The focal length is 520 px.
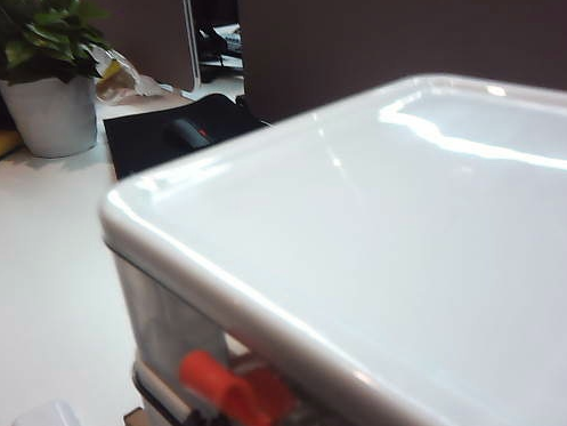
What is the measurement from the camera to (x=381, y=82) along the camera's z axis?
2.244 ft

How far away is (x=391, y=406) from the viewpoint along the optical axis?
74 mm

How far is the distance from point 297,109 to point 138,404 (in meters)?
0.568

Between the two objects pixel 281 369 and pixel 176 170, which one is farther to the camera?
pixel 176 170

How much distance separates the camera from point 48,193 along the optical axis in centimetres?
74.0

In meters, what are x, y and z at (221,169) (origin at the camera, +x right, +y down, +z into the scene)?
(-0.017, -0.012, 0.141)

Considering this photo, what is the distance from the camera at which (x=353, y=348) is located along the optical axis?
8.2cm

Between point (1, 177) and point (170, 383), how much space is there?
788 millimetres

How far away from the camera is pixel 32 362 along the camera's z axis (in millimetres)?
433

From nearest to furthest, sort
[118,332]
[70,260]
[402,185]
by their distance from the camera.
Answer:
[402,185]
[118,332]
[70,260]

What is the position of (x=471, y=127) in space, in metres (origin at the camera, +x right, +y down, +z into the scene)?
(0.061, -0.028, 0.174)

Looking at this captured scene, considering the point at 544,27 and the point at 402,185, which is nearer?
the point at 402,185

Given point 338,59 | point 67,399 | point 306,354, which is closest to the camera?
point 306,354

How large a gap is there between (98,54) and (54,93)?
361 millimetres

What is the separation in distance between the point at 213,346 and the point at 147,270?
0.079 ft

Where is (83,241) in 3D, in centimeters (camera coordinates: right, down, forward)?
(-24.0, 3.4, 61.4)

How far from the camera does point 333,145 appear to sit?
0.514 feet

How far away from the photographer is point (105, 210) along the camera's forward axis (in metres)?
0.125

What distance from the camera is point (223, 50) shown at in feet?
4.632

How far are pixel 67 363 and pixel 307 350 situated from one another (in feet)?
1.333

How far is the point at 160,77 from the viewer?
47.82 inches

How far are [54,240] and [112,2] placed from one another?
0.801 meters

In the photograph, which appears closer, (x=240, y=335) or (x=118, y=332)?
(x=240, y=335)
